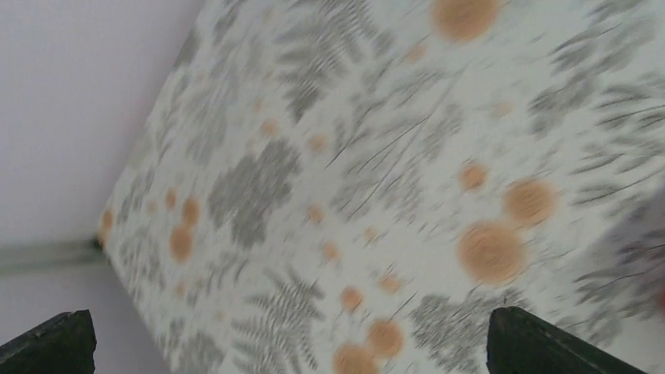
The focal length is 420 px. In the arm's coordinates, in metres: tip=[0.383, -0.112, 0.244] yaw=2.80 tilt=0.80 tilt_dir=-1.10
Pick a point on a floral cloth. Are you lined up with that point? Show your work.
Floral cloth: pixel (408, 169)
Where the gripper would land if it went straight down: (501, 251)
Offset right in the image ≈ -0.062 m
Offset up in the image ≈ 0.060 m
Image right, in the arm's axes = (cos(yaw), sin(yaw)) = (cos(2.80), sin(2.80)) = (-0.942, 0.335)
Image up, in the arm's axes = (-sin(yaw), cos(yaw)) = (-0.335, -0.942)
Move = offset right * image right + offset up * image up = -0.062 * (-0.942, 0.335) + 0.060 * (-0.335, -0.942) = (0.038, -0.077) m
Target = tip + move = (0.383, -0.112) + (0.038, -0.077) = (0.421, -0.189) m
Distance to move = sqrt(0.038^2 + (-0.077)^2) = 0.086 m
Lined up (within 0.02 m)? 0.086 >= 0.02, so no
